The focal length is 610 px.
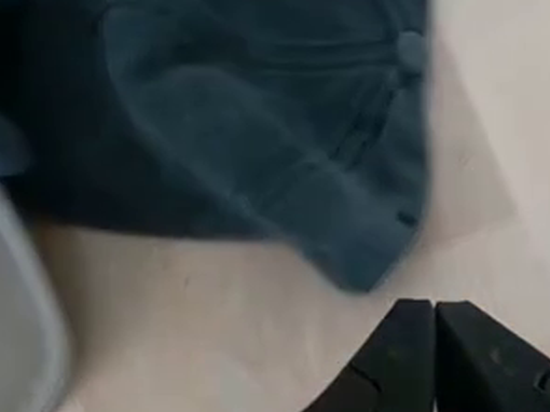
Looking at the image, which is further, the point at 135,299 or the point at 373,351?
the point at 135,299

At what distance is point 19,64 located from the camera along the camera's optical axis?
0.242 m

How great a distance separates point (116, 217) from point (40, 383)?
7.6cm

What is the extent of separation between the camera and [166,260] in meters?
0.257

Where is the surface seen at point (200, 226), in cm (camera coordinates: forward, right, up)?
(24.4, -2.8, -0.8)

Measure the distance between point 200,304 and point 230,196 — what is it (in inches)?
2.66

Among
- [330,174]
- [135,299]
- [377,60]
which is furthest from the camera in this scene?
[135,299]

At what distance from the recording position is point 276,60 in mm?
241

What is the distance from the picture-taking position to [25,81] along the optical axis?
24.2 centimetres

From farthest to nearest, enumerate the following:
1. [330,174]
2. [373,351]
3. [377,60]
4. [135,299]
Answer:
[135,299]
[377,60]
[330,174]
[373,351]

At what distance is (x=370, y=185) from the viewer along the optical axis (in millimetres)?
202

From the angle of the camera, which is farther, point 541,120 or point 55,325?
point 55,325

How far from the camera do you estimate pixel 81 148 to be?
0.786ft

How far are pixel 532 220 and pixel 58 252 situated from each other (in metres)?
0.196

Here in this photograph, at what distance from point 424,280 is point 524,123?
0.239 feet

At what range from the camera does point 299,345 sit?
23.3 centimetres

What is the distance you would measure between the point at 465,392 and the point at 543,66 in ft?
0.616

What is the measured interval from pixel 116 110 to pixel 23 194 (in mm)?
63

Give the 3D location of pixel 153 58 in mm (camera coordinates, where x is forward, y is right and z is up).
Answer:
(210, -39, 49)

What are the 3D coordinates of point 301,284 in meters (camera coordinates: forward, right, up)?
(0.238, 0.011, -0.031)

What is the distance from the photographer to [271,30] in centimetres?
24.4

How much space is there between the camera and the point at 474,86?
232 mm
